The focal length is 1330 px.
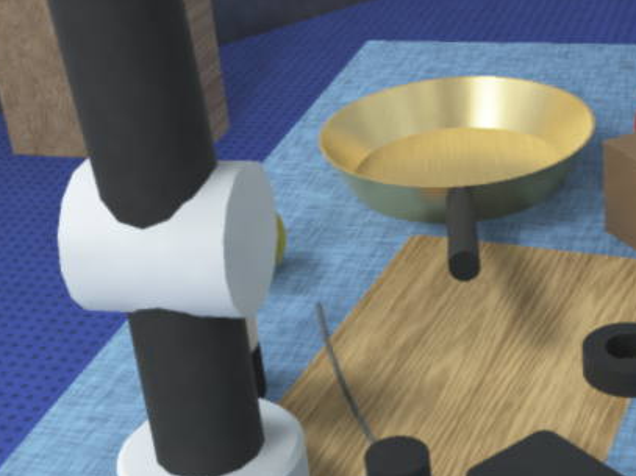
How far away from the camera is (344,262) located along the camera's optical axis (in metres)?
1.054

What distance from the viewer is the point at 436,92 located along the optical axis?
1.259m

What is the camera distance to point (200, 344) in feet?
2.398

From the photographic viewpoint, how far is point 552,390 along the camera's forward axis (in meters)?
0.868

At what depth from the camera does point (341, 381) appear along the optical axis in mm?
900

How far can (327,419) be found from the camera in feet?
2.853

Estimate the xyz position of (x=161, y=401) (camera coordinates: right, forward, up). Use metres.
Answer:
(-0.088, 0.752, -0.092)

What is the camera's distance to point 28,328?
2702 mm

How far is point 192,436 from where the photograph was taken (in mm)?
757

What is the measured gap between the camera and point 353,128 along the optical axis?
1221mm
